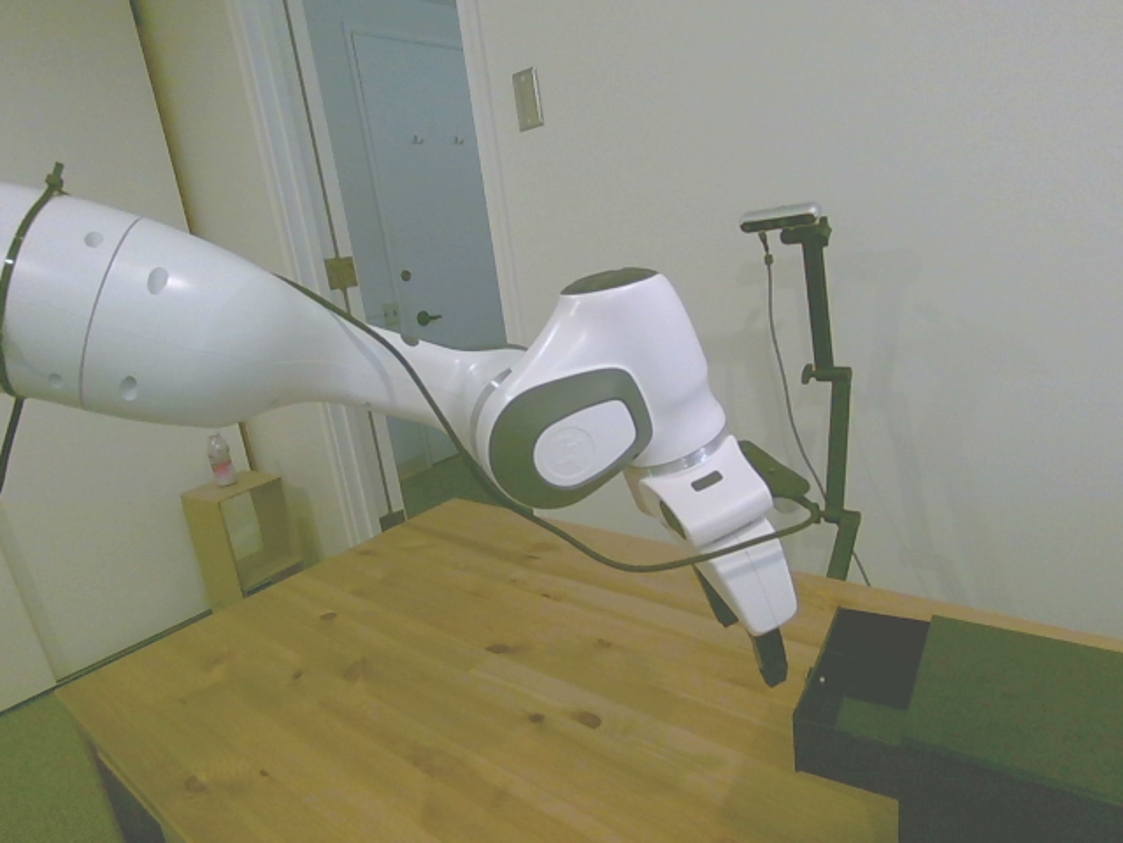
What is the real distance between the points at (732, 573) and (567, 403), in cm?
15.7
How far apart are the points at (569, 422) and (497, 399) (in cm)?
5.1
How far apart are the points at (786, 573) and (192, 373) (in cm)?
37.6
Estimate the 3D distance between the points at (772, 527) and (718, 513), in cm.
4.0
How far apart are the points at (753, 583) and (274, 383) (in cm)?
32.5
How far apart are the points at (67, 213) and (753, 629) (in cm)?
46.2
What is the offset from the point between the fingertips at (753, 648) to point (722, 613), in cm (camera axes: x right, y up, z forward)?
-2.0, 2.2, 3.1
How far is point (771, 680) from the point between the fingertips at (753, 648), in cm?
5.1
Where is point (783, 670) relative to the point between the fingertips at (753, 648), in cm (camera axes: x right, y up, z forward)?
0.9, 0.0, -5.2
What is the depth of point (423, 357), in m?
0.52
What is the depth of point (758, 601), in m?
0.46
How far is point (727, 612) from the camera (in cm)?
62.8
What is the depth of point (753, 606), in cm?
45.8
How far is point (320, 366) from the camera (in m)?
0.46
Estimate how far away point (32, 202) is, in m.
0.33
